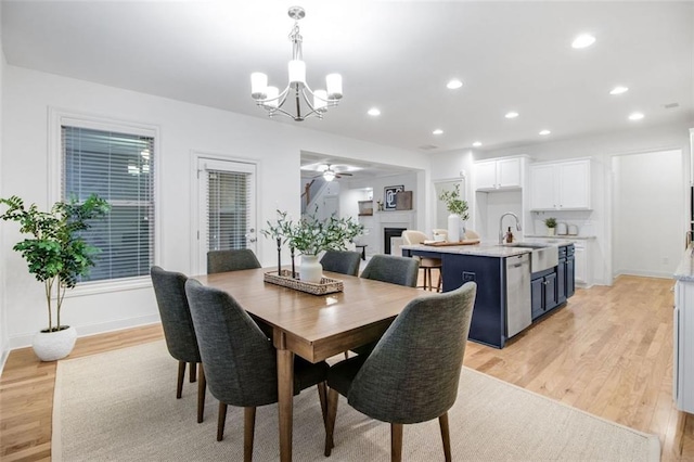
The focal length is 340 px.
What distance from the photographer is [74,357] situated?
113 inches

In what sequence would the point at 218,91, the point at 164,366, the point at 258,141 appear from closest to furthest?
the point at 164,366 < the point at 218,91 < the point at 258,141

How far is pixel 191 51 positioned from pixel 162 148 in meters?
1.43

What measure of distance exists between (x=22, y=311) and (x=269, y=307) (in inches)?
116

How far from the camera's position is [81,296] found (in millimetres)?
3371

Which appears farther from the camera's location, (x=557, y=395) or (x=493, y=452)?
(x=557, y=395)

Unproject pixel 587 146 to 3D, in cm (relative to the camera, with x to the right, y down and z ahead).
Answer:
(406, -142, 577)

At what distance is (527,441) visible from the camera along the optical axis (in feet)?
5.78

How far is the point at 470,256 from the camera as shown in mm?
3154

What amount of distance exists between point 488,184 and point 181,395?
6152 mm

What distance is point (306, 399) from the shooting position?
2.20 m

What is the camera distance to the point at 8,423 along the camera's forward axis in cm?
194

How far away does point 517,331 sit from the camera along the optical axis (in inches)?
124

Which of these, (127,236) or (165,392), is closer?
(165,392)

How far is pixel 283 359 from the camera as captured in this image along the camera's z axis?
1383 mm

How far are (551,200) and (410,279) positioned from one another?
491 centimetres

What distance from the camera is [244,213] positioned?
14.8 ft

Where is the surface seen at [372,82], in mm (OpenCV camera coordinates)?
(255, -1482, 3416)

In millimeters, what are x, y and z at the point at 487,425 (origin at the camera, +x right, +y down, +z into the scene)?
(782, 1084, 1899)

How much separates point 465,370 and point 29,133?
4269 millimetres

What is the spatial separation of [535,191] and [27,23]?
22.3 feet

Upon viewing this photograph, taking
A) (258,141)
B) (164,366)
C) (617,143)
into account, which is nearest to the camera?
(164,366)

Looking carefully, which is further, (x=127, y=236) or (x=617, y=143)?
(x=617, y=143)
